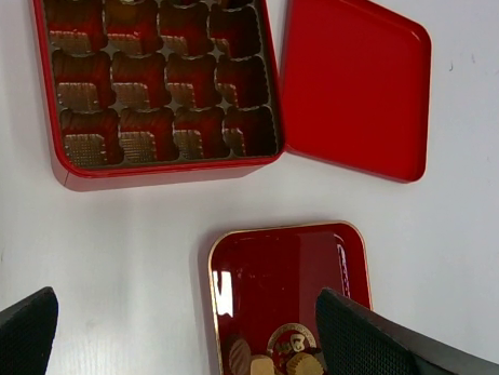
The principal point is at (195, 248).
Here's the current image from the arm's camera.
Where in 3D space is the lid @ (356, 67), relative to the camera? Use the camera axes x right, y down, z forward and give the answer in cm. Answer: (17.2, -19.3, 44.8)
